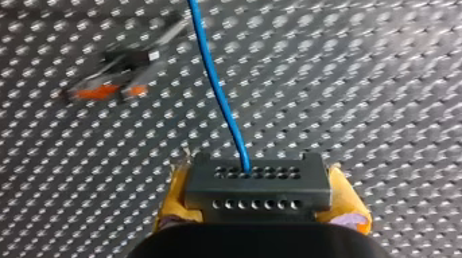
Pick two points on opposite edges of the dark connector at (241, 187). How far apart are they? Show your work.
Real size ≈ 4.1 cm
Edge pixels: (185, 187), (329, 188)
Size in the image = sqrt((329 - 185)^2 + (188 - 187)^2) = 144 px
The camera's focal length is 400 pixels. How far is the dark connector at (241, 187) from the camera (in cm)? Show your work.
Depth = focal length * real size / size in the image = 400 * 4.1 / 144 = 11.4 cm
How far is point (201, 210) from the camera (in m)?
0.117
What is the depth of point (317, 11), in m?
0.314
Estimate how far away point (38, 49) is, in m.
0.345
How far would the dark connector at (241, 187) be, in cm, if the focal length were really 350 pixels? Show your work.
Depth = focal length * real size / size in the image = 350 * 4.1 / 144 = 10.0 cm
